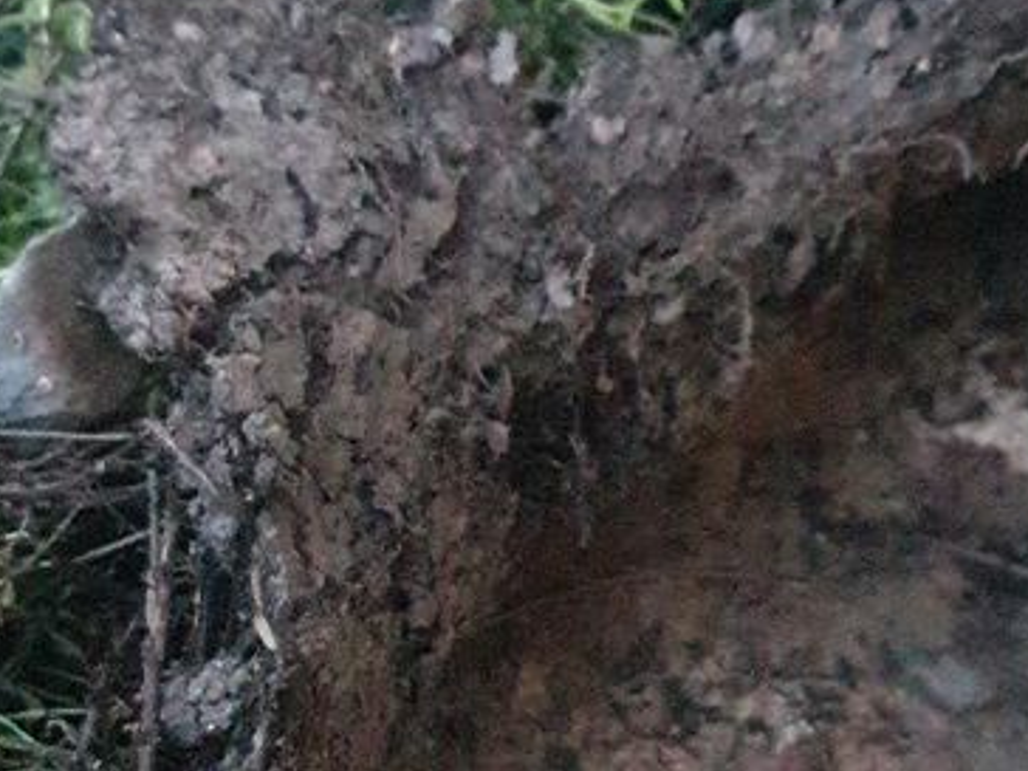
Please tell me the depth of the small rock at pixel <55, 343> as seen from the camera. (Unit: mm) -> 352 millimetres
